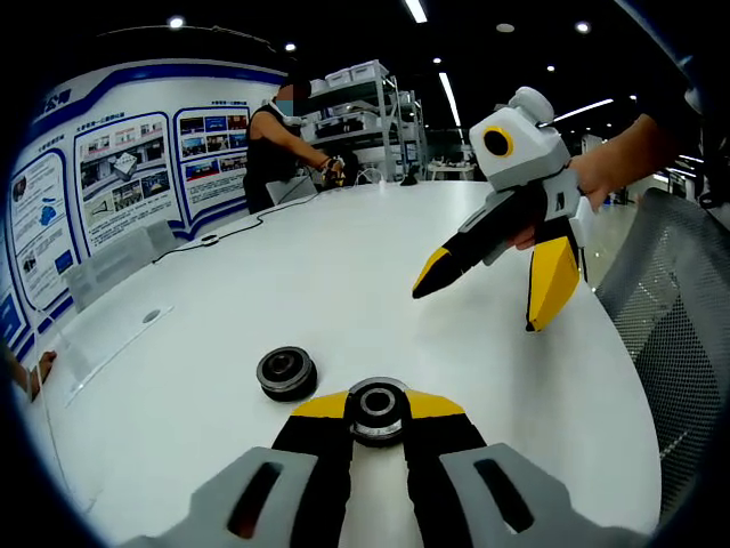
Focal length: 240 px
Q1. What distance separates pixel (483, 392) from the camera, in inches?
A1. 5.3 inches.

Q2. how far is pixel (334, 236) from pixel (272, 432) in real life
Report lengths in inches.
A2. 16.1 inches.

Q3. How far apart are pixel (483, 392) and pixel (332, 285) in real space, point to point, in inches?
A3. 8.3 inches.

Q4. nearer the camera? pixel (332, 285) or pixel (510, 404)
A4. Pixel (510, 404).

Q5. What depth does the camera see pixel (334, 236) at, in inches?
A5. 19.1 inches.

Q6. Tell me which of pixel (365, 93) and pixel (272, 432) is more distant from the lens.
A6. Pixel (365, 93).

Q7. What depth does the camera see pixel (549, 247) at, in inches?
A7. 4.2 inches.

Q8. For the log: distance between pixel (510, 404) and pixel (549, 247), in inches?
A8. 3.9 inches.

